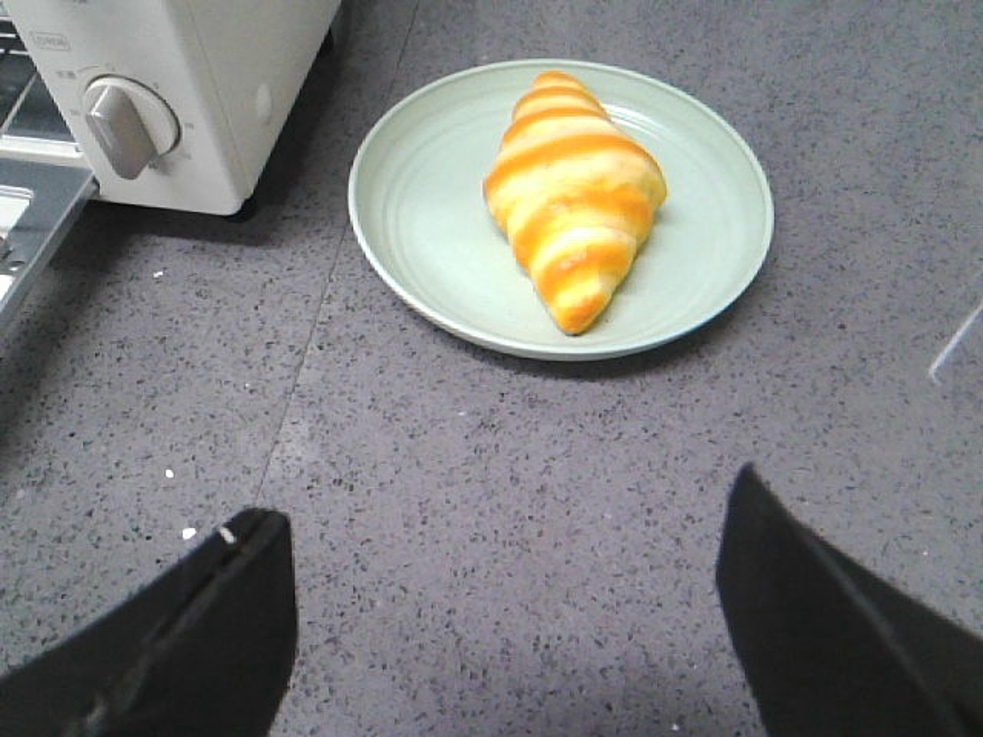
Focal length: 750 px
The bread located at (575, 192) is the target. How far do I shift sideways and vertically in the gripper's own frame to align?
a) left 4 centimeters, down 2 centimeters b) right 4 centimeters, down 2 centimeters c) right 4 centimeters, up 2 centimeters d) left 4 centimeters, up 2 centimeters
c
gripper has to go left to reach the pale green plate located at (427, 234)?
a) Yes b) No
a
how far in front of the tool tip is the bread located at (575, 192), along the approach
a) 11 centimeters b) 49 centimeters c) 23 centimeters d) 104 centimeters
c
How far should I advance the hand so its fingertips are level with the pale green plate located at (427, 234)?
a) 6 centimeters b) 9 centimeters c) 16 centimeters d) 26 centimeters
d
